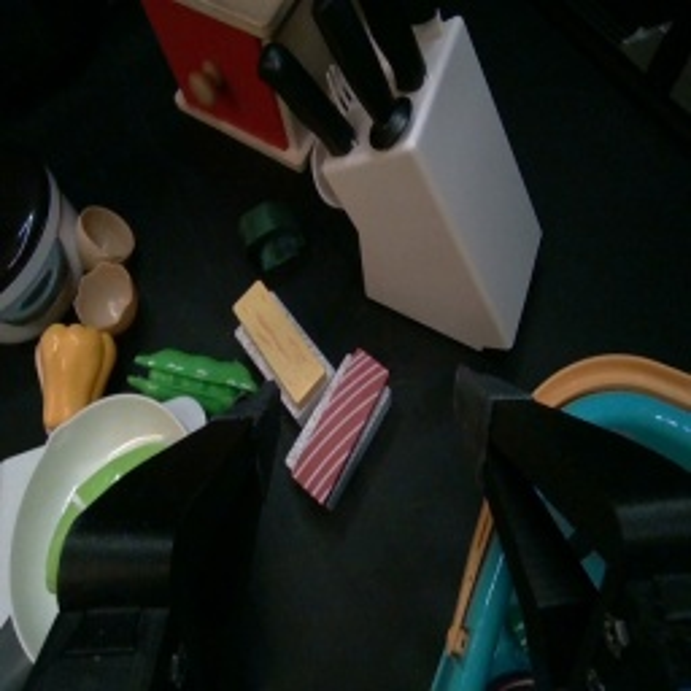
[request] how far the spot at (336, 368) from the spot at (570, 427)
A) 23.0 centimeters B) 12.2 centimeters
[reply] A)
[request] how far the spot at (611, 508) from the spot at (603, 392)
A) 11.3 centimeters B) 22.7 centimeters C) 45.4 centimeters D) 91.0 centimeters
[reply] A)
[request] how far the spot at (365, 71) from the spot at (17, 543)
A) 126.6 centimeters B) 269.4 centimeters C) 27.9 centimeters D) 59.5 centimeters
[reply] C)
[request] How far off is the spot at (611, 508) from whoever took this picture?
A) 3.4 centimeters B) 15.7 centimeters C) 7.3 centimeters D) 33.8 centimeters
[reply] C)
